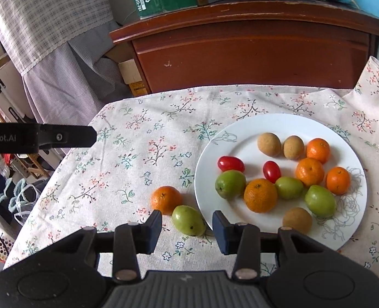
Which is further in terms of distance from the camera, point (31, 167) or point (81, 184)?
point (31, 167)

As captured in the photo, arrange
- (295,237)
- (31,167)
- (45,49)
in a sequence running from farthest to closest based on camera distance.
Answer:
1. (31,167)
2. (45,49)
3. (295,237)

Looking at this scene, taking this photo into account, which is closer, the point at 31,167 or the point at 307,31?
the point at 307,31

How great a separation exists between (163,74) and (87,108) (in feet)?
1.027

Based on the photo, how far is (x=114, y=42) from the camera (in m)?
0.339

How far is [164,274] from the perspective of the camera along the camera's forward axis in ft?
0.179

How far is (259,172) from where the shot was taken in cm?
22.3

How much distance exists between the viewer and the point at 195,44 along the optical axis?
315 mm

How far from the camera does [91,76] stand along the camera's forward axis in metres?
0.511

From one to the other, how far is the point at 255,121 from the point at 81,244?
0.261m

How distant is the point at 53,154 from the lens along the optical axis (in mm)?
771

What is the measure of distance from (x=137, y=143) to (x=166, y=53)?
174 mm

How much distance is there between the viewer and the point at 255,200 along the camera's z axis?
0.178 m

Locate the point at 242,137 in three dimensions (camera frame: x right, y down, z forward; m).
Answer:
(0.071, -0.022, 0.263)

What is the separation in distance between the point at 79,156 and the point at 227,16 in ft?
1.148

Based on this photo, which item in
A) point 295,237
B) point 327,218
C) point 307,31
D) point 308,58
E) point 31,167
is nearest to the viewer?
point 295,237

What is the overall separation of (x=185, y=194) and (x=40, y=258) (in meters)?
0.190

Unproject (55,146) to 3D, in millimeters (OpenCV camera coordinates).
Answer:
(-105, -8, 135)

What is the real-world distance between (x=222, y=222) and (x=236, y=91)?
29.4cm

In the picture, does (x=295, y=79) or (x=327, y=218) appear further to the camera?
(x=295, y=79)

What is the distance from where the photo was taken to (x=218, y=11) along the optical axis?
0.811 ft

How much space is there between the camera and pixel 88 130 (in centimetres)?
16.0

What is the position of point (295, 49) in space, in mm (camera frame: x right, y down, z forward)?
(171, -173, 266)
